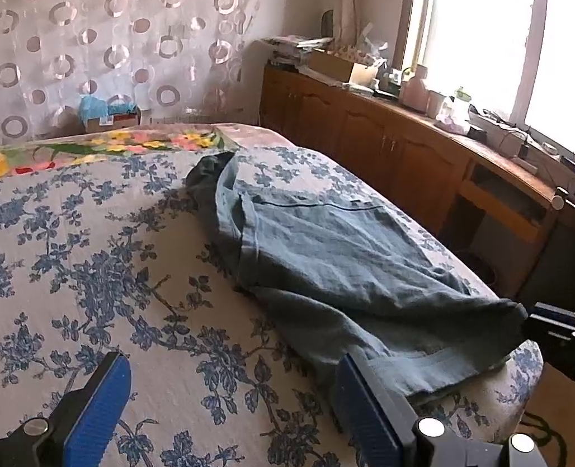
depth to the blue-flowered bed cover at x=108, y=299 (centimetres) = 21
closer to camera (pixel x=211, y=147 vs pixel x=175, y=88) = pixel x=211, y=147
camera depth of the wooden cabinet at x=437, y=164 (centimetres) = 134
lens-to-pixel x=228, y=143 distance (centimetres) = 127
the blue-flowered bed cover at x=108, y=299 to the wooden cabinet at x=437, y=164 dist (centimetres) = 140
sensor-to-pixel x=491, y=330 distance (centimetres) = 24
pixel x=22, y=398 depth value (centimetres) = 13
